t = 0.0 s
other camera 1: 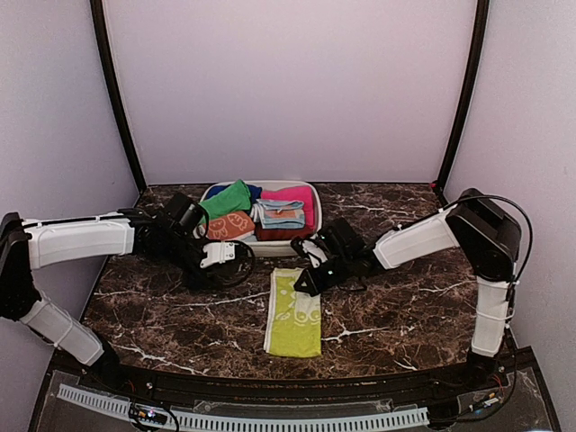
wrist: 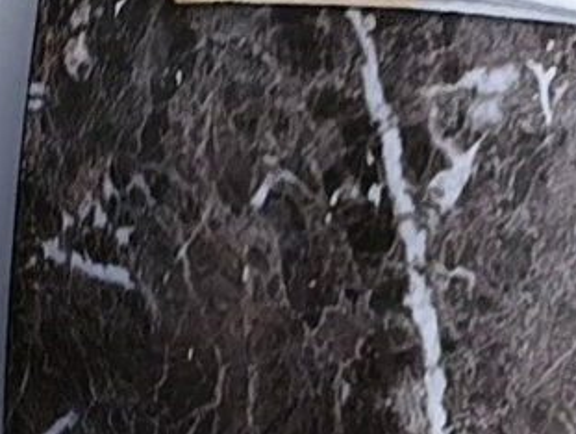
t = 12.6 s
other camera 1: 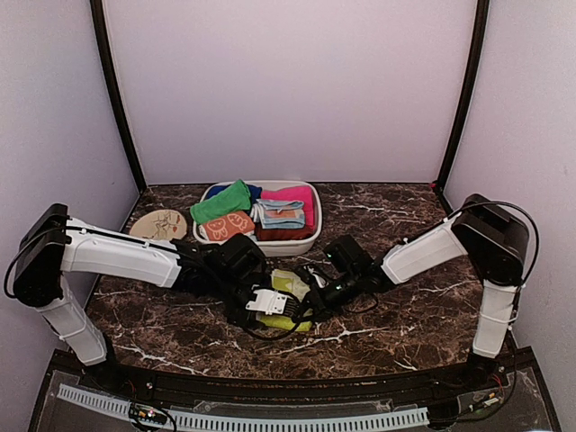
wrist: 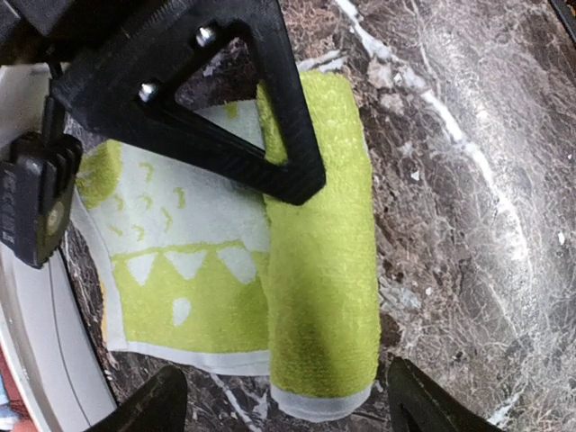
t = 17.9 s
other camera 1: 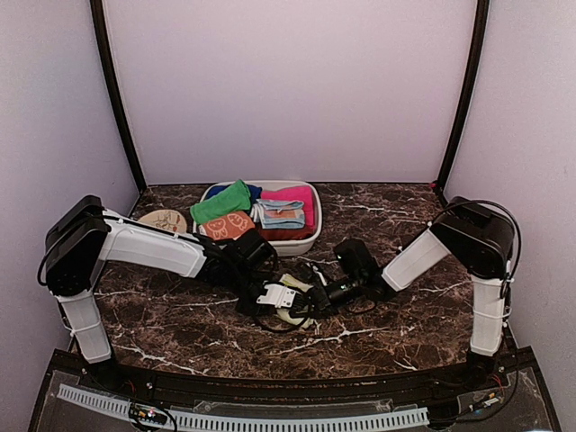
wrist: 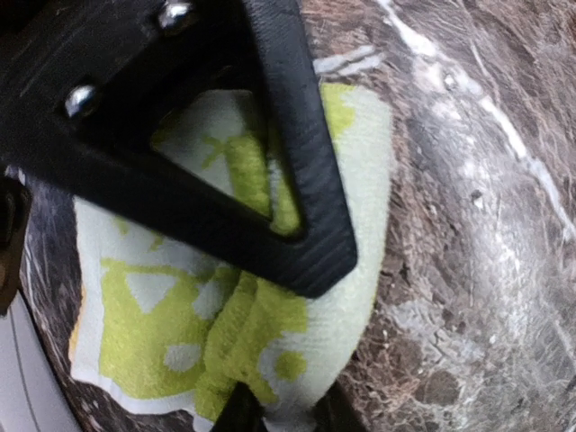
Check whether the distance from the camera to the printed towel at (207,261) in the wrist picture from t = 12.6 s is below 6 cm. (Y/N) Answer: N
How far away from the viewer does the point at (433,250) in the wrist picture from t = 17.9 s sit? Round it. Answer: 9 cm
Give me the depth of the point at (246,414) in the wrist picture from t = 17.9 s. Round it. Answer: 6 cm
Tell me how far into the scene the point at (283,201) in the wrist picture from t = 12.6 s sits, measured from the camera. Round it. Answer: 10 cm
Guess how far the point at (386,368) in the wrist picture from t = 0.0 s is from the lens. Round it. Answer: 18 cm
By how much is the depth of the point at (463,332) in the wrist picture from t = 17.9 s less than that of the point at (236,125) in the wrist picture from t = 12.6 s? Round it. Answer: 3 cm
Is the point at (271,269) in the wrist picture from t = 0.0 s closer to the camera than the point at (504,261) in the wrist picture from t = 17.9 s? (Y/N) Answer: N
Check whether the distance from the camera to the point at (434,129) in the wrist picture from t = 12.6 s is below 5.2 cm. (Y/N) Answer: N
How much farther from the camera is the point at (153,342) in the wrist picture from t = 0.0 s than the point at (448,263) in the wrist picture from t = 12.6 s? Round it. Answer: 9 cm
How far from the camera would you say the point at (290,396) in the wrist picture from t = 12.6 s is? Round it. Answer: 9 cm
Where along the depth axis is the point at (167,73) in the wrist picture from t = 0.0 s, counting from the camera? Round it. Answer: 20 cm
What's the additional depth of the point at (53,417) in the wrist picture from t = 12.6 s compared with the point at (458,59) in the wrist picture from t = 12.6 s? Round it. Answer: 3 cm
